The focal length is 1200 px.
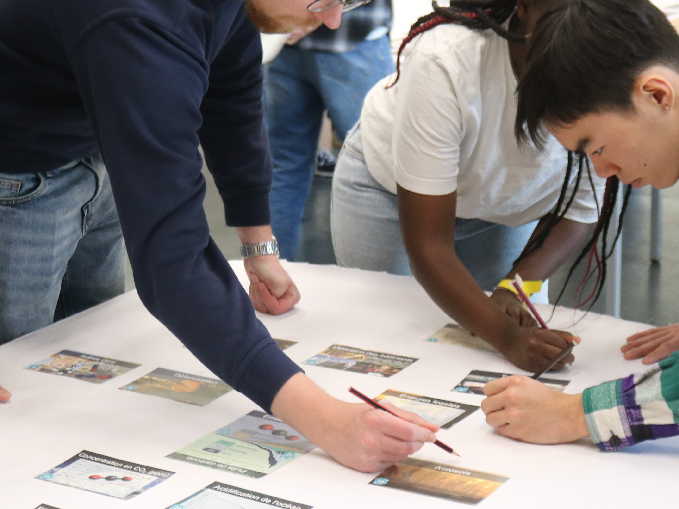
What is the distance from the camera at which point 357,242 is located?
7.03 ft

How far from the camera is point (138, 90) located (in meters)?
1.35

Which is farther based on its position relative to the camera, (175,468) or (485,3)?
(485,3)

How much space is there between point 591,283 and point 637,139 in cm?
183

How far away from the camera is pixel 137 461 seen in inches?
53.0

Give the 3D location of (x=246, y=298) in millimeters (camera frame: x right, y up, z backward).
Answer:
(-110, -52, -1424)

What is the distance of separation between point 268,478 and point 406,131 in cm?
62

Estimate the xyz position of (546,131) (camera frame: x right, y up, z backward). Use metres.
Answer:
(0.27, 0.16, -1.58)

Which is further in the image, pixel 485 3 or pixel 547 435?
pixel 485 3

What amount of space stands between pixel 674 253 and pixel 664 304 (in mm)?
549

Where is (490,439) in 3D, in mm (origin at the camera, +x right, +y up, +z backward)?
(172, -210, -1376)

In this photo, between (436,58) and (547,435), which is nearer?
(547,435)

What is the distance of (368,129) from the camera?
6.84 feet

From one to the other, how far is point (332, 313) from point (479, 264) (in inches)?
18.1

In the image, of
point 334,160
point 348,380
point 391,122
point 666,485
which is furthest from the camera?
point 334,160

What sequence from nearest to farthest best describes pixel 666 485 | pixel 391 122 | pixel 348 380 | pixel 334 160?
pixel 666 485, pixel 348 380, pixel 391 122, pixel 334 160

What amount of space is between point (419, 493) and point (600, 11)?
0.58 m

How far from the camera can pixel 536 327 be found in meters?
1.62

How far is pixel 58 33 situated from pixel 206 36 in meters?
0.18

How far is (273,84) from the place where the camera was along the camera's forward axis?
329cm

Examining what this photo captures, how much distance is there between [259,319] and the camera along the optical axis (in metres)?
1.68

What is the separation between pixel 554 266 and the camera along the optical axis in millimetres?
1960

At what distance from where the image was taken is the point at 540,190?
6.39ft
